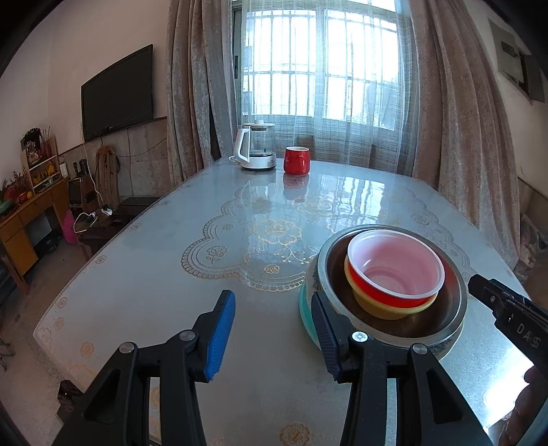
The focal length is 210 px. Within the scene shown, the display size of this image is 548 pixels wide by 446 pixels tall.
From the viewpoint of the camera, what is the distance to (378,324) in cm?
18.1

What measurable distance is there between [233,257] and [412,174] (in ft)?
3.591

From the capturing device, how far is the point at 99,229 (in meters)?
1.122

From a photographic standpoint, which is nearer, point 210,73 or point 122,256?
point 122,256

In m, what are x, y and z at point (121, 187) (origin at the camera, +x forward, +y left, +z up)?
(1.440, 1.316, 0.449)

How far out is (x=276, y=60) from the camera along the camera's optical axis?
36.33 inches

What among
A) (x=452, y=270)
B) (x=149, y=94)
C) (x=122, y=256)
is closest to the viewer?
(x=452, y=270)

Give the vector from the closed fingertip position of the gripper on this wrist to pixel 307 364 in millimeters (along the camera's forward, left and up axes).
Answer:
(51, -35, -89)

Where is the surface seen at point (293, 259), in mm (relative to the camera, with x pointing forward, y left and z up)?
(319, -32, -31)

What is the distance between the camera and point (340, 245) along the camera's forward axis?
238 millimetres

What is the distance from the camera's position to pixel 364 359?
2.43 inches

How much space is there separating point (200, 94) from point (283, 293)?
1.103m

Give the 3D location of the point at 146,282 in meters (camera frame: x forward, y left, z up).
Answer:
(0.265, 0.186, -0.063)

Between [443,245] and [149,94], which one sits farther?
[149,94]

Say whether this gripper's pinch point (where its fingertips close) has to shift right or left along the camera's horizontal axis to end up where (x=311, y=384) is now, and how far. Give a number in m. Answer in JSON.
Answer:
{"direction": "right", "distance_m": 0.037}

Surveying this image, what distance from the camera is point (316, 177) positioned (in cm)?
66.7

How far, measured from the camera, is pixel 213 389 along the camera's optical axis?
0.156 metres

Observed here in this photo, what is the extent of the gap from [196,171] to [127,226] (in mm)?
945

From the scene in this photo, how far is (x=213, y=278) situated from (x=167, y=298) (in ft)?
0.231

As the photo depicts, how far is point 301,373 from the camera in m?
0.173

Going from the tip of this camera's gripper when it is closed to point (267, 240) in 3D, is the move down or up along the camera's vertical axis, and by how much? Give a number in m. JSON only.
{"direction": "up", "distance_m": 0.033}

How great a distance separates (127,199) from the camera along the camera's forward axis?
1443mm

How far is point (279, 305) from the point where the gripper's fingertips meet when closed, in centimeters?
12.3

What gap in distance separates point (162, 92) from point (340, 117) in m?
1.158

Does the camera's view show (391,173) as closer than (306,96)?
Yes

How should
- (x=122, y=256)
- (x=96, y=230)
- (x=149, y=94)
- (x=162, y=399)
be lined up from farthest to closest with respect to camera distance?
1. (x=96, y=230)
2. (x=149, y=94)
3. (x=122, y=256)
4. (x=162, y=399)

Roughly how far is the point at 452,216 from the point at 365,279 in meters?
0.593
